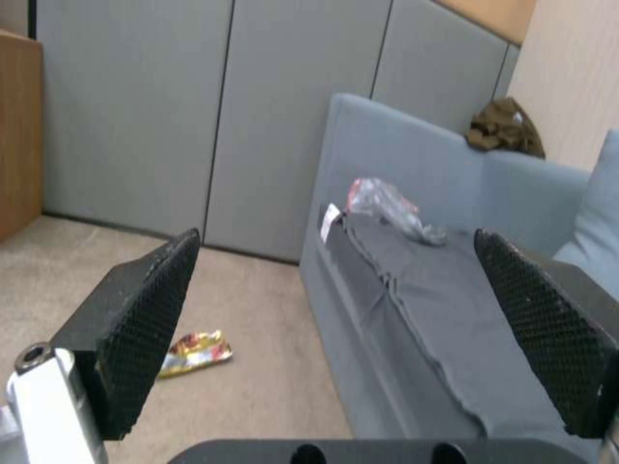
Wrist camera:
Query: What is the distance between the camera and the spot at pixel 196,193?
1. 1160 millimetres 2. 596 millimetres
Result: 1
Query: What is the distance between the camera and the spot at pixel 283,48?
1. 625 millimetres 2. 361 millimetres 3. 1867 millimetres 4. 1080 millimetres
Result: 4
Query: What is the distance between the camera and the spot at pixel 109,260?
1. 998 millimetres 2. 477 millimetres 3. 228 millimetres
Result: 1
